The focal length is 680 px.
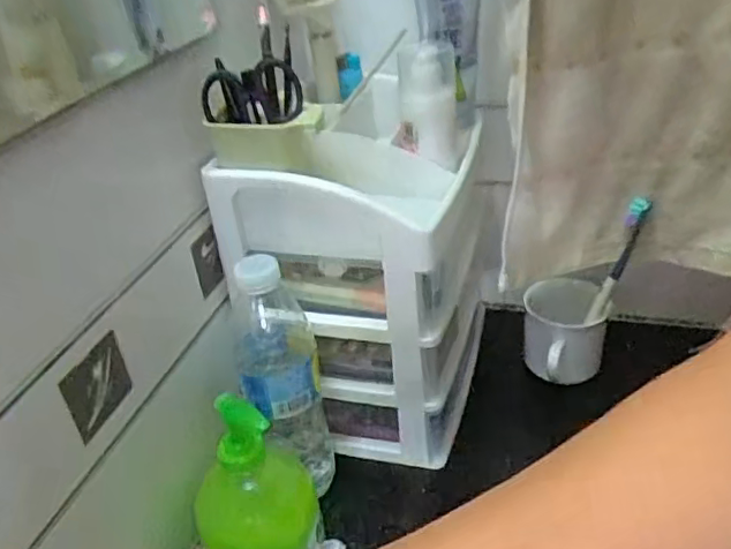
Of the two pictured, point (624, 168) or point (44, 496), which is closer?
point (44, 496)

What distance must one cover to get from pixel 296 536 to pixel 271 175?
248mm

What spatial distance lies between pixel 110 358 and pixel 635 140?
407 millimetres

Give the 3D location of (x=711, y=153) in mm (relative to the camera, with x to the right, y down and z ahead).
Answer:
(253, -88, 494)

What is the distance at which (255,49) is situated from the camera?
21.74 inches

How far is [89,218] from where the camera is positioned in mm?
526

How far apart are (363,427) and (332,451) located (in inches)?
1.38

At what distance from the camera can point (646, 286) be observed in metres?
0.69

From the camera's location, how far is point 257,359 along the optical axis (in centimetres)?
53.7

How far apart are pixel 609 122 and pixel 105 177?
37.7 centimetres

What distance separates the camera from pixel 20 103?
2.094ft

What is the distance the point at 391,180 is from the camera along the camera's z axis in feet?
1.83

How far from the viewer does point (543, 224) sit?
54.8cm

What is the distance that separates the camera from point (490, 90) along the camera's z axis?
632 millimetres

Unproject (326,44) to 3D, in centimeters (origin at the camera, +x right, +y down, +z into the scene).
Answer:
(-3.6, -21.5, 63.2)

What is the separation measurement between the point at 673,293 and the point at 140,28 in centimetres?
59.7

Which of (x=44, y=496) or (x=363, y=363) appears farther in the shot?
(x=363, y=363)

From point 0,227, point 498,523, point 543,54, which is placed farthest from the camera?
point 0,227

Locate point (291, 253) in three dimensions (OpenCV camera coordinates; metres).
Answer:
(-0.056, -0.016, 0.510)

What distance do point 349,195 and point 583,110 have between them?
187 mm

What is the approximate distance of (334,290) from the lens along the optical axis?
1.751 ft

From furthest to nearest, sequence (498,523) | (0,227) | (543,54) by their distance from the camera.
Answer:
(0,227) → (543,54) → (498,523)

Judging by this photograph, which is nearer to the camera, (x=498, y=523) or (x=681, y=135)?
(x=498, y=523)
